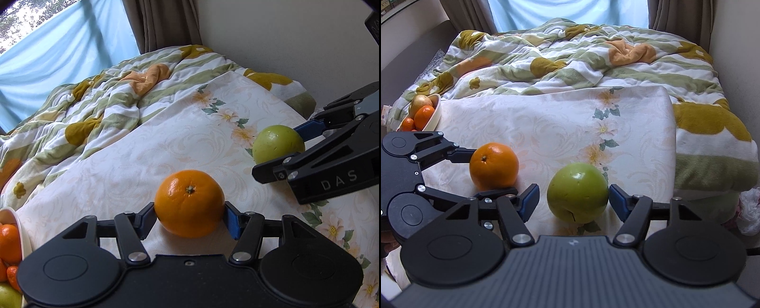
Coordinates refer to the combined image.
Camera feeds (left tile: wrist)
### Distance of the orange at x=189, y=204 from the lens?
Roughly 11.8 cm from the viewpoint.

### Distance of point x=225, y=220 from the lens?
Roughly 12.8 cm from the viewpoint.

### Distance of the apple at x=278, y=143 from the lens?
Roughly 14.2 cm from the viewpoint.

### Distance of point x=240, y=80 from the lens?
Roughly 26.0 cm from the viewpoint.

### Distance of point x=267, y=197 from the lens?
Roughly 16.0 cm from the viewpoint.

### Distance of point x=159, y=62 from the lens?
Roughly 74.3 cm from the viewpoint.

